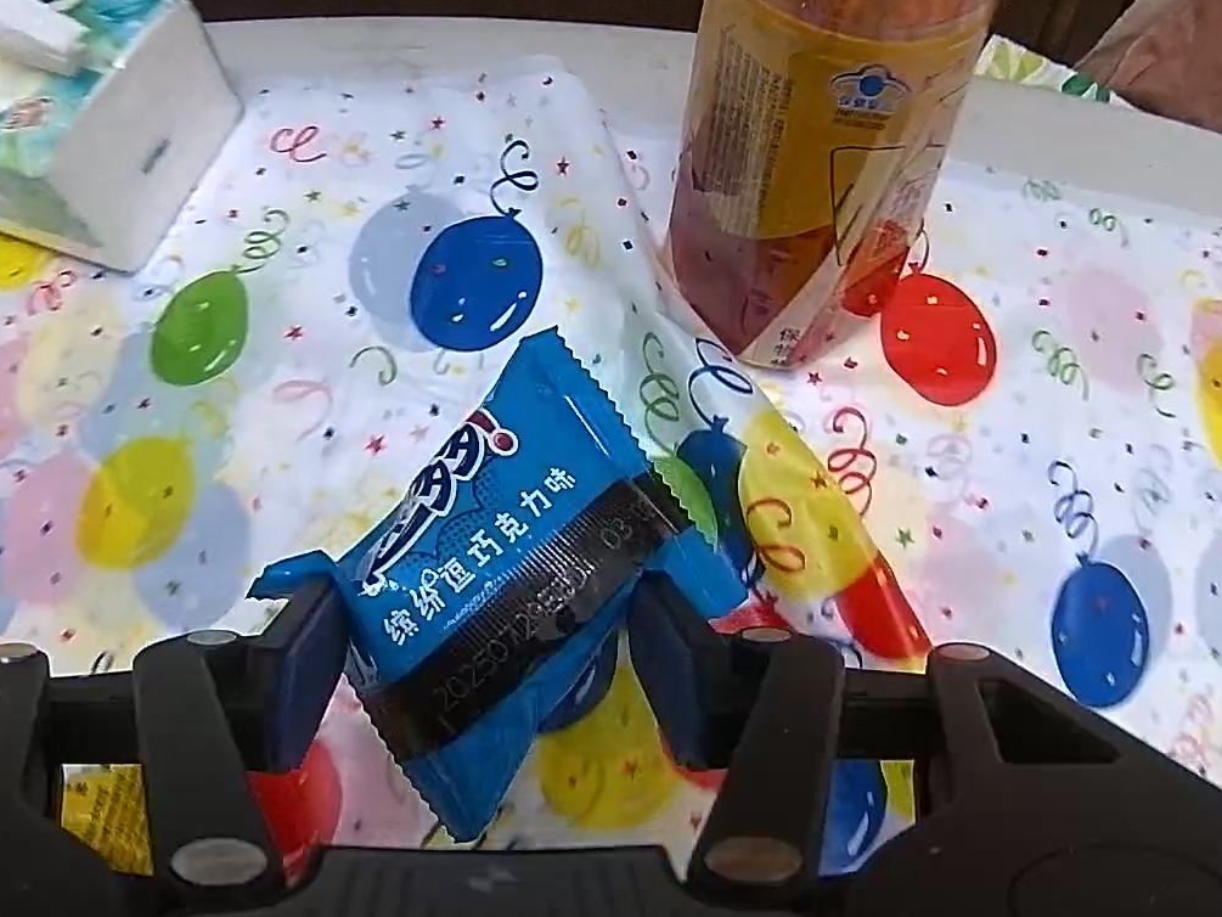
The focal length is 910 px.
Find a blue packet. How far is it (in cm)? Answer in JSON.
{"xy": [497, 539], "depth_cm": 13.9}
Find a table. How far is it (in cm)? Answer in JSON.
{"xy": [10, 417], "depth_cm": 29.9}
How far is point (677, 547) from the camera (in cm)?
14.0
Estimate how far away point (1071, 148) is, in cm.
29.1
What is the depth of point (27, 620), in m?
0.265
